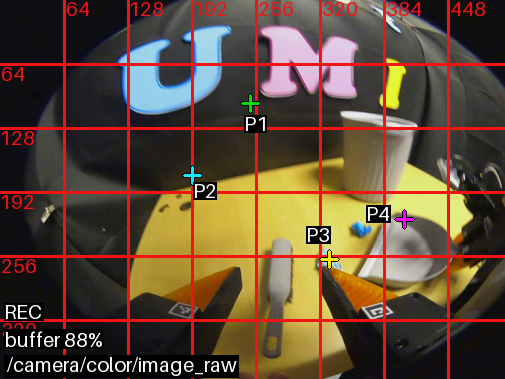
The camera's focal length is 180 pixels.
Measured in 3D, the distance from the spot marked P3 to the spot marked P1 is four hundred ninety millimetres.
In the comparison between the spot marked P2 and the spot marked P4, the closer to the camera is the spot marked P4.
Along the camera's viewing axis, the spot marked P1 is four hundred forty-three millimetres out.
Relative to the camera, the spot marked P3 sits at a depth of two hundred seventy-five millimetres.
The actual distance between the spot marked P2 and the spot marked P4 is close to six hundred forty millimetres.
